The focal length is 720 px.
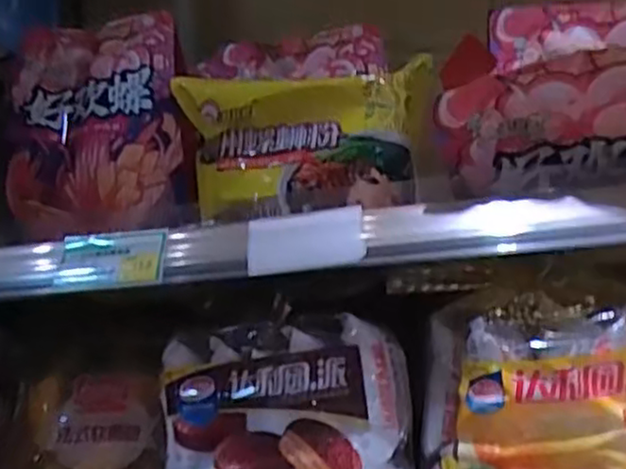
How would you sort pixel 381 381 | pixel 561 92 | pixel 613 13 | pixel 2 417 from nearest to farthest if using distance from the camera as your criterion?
pixel 561 92 → pixel 381 381 → pixel 613 13 → pixel 2 417

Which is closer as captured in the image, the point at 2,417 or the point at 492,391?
the point at 492,391

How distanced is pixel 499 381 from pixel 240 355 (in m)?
0.169

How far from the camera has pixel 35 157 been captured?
26.37 inches

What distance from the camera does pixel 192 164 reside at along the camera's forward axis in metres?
0.674

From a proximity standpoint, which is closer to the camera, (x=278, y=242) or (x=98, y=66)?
(x=278, y=242)

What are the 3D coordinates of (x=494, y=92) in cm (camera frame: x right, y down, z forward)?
(11.0, -8.6, 43.6)

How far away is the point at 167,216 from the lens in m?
0.673

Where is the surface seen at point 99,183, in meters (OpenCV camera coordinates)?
(-0.196, -0.047, 0.659)

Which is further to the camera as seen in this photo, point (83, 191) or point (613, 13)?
point (83, 191)

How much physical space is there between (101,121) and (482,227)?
0.389 m

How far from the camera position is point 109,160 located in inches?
25.91

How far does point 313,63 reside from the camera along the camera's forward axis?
75.5cm

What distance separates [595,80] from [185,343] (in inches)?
12.49

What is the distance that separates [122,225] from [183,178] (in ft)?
0.232

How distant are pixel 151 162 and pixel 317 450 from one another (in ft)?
1.070

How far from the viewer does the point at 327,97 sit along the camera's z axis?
64.1cm

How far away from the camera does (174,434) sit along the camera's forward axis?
0.491m

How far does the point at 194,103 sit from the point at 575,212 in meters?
0.346

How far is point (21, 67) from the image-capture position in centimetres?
68.6

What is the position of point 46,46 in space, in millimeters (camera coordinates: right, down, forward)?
(-259, -183, 700)

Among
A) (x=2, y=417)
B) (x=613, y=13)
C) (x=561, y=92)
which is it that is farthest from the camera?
(x=2, y=417)

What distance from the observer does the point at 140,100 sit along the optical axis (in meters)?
0.668
